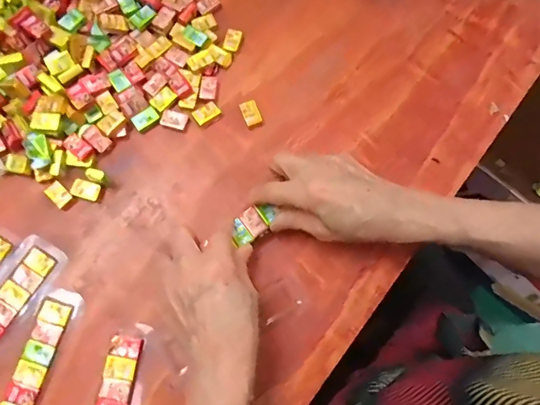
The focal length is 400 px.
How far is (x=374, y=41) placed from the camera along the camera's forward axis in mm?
438

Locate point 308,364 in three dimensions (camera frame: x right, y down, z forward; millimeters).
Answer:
(33, 142, 349)

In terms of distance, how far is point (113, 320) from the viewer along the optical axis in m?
0.345

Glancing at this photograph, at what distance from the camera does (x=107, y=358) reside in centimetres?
33.3

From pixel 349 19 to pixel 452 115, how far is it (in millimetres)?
153

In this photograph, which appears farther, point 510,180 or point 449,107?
point 510,180

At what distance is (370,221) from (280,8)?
27.6 centimetres

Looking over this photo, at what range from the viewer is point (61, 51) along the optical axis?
39.9 cm

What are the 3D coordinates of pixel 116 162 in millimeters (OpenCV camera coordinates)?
(-151, -39, 390)

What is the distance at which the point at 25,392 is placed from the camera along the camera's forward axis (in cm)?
32.6

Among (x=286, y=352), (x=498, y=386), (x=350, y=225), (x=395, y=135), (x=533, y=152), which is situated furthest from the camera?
(x=533, y=152)

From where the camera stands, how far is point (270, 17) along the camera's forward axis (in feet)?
1.458

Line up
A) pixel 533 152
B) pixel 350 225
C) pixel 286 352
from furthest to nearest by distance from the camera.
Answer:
pixel 533 152 > pixel 286 352 > pixel 350 225

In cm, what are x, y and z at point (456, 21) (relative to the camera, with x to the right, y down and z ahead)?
(20.9, -20.3, 45.3)

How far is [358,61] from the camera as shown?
1.415 ft

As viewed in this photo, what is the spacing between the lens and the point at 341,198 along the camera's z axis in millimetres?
315

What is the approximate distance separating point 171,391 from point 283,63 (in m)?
0.339

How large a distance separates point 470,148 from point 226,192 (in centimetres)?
25.0

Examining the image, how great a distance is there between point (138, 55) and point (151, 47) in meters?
0.017

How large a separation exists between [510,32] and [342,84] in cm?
20.2

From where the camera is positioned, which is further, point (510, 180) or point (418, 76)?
point (510, 180)

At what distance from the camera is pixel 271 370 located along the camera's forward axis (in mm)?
346

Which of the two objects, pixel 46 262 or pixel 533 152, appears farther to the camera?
pixel 533 152
